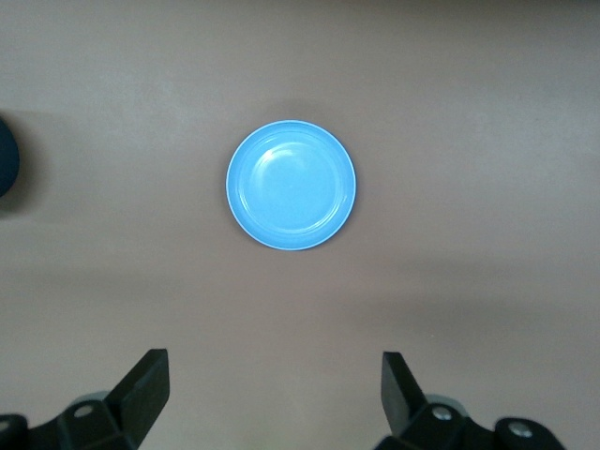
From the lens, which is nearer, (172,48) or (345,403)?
(172,48)

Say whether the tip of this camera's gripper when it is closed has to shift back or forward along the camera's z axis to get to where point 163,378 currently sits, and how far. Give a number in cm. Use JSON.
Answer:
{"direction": "back", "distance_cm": 1.8}

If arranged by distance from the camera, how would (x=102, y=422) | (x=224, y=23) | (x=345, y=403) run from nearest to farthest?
(x=102, y=422)
(x=224, y=23)
(x=345, y=403)

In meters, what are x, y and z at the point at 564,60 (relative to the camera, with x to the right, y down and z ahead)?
(0.400, -0.253, 0.548)

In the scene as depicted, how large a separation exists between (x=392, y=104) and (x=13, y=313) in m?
0.727

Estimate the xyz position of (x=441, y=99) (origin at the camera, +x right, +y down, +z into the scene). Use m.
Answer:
(0.215, -0.196, 0.559)

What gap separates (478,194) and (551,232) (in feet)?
0.453

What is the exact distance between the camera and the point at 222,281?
1.994 ft

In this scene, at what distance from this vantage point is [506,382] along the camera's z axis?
0.625 meters

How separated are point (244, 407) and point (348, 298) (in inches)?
10.67

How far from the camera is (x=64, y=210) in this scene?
0.595 metres

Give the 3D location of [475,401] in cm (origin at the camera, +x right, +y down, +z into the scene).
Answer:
(30.4, 30.8, 63.1)

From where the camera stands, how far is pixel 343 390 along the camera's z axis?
2.073ft

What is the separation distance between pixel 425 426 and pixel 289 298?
519 mm

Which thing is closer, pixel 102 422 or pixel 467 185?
pixel 102 422

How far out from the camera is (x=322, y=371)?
24.69 inches

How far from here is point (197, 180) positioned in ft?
1.916

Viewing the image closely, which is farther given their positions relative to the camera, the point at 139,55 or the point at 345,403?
the point at 345,403

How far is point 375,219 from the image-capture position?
0.588 meters

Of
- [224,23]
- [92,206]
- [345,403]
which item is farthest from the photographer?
[345,403]

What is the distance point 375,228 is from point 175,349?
40.0 centimetres

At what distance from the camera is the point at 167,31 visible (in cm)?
55.1

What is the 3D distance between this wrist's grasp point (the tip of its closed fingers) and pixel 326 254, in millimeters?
437

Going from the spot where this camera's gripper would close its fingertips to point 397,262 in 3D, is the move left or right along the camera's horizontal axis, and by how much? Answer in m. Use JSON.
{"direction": "right", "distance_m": 0.167}

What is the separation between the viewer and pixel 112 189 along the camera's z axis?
589 mm

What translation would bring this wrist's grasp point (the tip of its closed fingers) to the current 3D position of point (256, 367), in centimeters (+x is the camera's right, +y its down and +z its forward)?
(-6.9, 18.6, 46.5)

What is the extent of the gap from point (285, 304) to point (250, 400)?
190 millimetres
